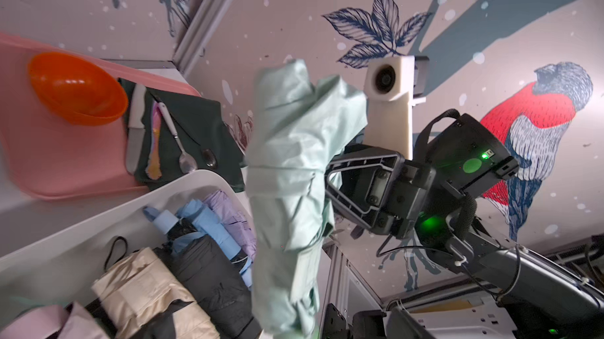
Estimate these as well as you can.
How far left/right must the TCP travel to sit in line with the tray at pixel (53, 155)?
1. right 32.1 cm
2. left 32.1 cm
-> 2. left 32.1 cm
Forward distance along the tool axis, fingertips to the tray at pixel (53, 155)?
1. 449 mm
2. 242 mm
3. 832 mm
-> 2. 242 mm
